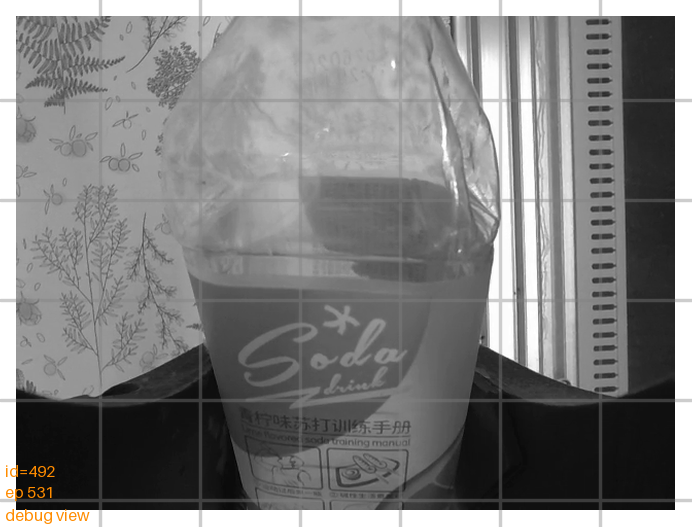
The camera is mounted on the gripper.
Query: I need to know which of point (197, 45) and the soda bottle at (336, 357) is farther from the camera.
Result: point (197, 45)
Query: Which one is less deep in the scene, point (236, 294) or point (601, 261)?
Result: point (236, 294)
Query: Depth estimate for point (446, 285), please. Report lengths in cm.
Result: 7
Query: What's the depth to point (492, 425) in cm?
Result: 7
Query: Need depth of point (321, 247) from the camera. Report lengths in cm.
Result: 6
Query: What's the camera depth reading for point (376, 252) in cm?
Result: 6
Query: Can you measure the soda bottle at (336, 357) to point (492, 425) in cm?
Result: 3
